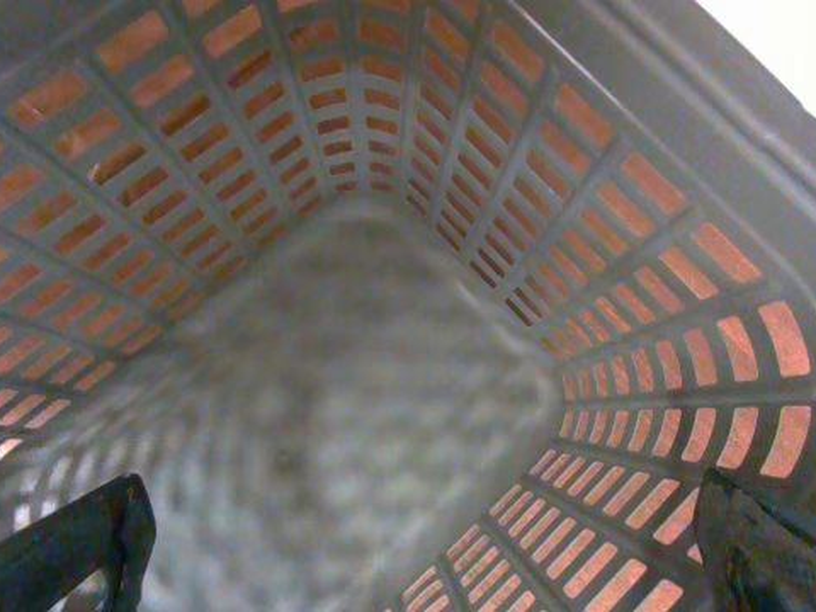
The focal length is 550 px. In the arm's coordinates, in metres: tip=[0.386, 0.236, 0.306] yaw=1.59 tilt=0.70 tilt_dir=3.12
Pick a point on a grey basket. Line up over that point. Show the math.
Grey basket: pixel (130, 141)
Spot straight below the gripper: (410, 457)
Gap right in the image ≈ -0.120 m
Gap up in the image ≈ 0.130 m
Image right, in the arm's axes = (cos(yaw), sin(yaw)) = (cos(1.59), sin(1.59)) = (-0.019, 1.000)
Image up, in the arm's axes = (-sin(yaw), cos(yaw)) = (-1.000, -0.019)
Move = gap right · image right + gap up · image up = -0.120 · (-0.019, 1.000) + 0.130 · (-1.000, -0.019) = (-0.128, -0.122) m
Goal = tip + move = (0.386, 0.236) + (-0.128, -0.122) = (0.258, 0.114) m
Distance to move = √((-0.128)² + (-0.122)²) = 0.177 m
Lined up before moving (within 0.02 m)? 0.177 ≥ 0.02, so no
